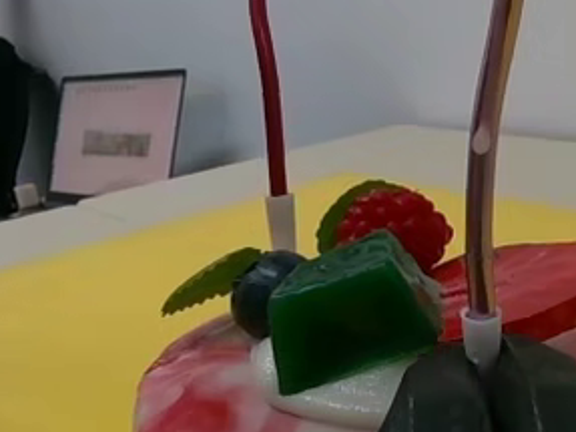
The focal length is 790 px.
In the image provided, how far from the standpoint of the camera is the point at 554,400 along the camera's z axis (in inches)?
2.88

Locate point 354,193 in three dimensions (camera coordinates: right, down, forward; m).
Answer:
(0.012, -0.004, 0.145)

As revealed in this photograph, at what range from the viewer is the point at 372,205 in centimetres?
13.5

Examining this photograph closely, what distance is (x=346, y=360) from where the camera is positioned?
112mm

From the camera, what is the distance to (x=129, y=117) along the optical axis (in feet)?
4.304

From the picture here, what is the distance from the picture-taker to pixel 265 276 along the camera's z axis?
12.5 centimetres

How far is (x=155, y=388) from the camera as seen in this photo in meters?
0.133

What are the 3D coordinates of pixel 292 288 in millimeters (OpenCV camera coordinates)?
(1, 11, 115)

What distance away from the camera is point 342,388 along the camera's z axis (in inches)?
4.38

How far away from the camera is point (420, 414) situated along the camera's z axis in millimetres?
74

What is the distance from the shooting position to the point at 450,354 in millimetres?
97

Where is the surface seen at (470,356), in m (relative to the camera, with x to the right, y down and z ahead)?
(0.023, 0.018, 0.096)
